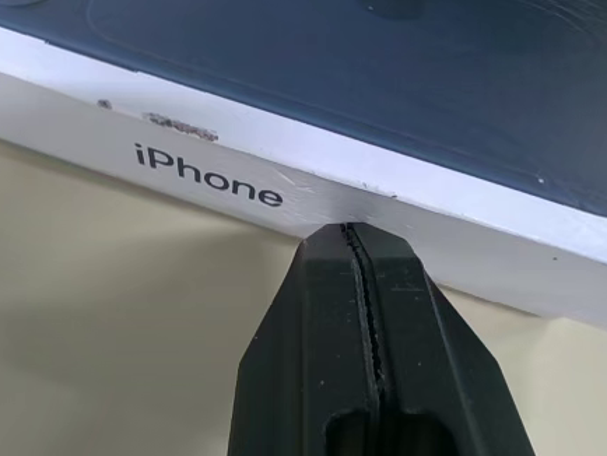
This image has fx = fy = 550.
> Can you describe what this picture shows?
A dark gripper with its jaws closed is right by the side of a scuffed white iPhone box with a dark blue top, over a pale surface.
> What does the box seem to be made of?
Cardboard
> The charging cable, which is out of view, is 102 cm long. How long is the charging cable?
102 cm
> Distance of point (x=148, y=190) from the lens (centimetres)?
12.5 cm
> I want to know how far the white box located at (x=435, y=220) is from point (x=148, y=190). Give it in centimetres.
6.8 cm
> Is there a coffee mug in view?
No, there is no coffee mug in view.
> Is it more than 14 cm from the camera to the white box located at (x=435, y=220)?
No
